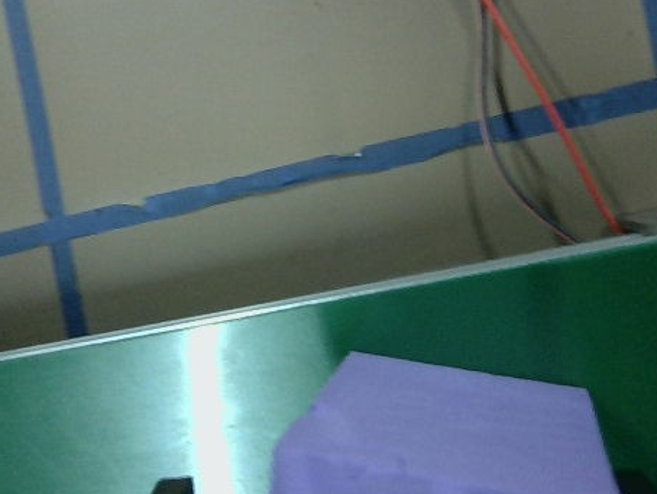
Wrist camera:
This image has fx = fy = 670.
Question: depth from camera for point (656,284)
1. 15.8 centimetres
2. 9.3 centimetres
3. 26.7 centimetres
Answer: 1

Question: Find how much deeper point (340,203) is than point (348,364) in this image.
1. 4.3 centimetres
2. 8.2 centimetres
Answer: 2

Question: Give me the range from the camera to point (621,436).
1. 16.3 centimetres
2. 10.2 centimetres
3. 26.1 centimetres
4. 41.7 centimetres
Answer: 1

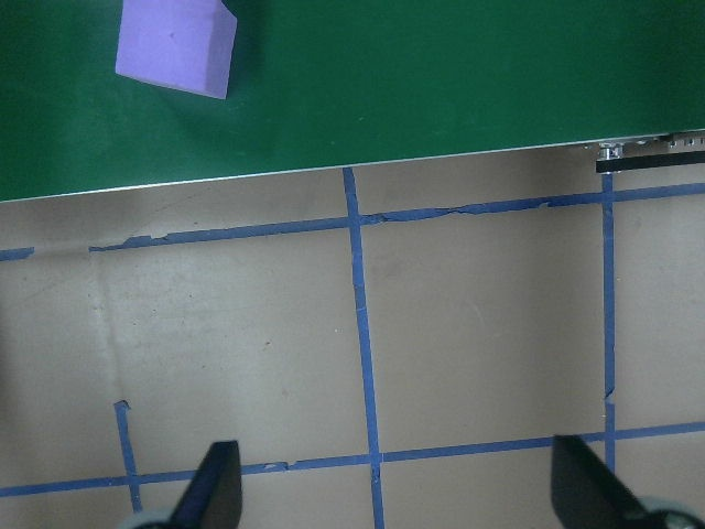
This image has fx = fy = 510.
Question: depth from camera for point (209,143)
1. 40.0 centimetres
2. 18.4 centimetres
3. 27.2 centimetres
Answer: 1

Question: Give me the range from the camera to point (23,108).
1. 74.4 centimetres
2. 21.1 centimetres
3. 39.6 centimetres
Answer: 3

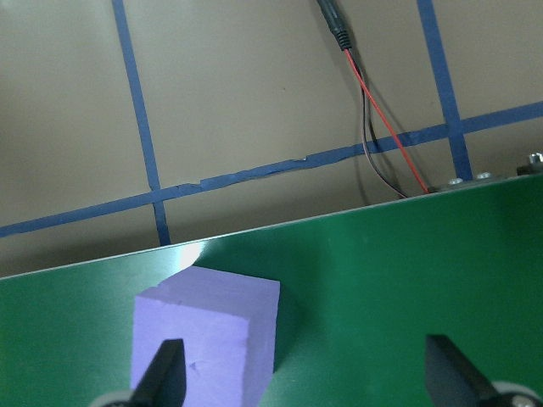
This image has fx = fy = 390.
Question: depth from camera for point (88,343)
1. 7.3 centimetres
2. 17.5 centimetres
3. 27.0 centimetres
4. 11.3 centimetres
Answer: 3

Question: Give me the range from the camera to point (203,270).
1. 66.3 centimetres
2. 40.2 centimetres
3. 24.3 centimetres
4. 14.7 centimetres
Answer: 3

